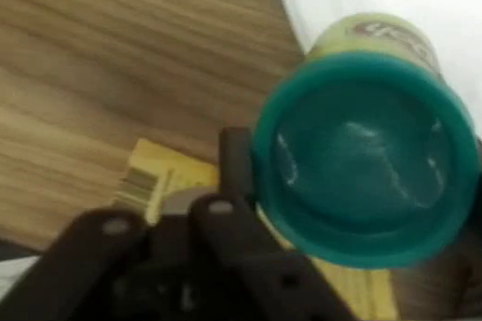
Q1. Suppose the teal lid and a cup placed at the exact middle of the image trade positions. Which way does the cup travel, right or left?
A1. right

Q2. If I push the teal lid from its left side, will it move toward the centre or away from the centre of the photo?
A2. away from the centre

